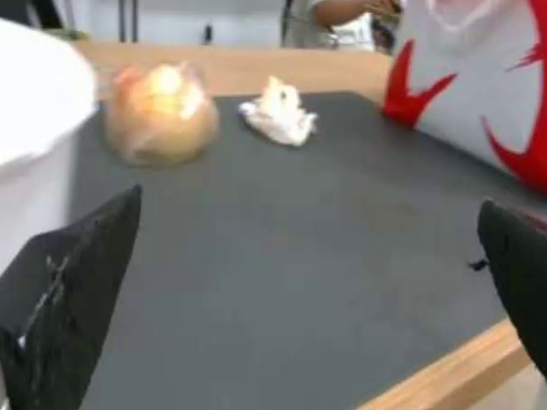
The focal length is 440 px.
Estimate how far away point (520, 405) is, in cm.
144.5
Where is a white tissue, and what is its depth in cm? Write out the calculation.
Location: (279, 115)
Edges: (262, 133), (299, 99)
Span in pixels = √((299 - 262)² + (133 - 99)²) = 50 px
Actual span ≈ 5.1 cm
Distance = focal length × actual span / span in pixels = 440 × 5.1 / 50 = 44.9 cm
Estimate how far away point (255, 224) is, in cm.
33.6
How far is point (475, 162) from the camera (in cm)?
51.9
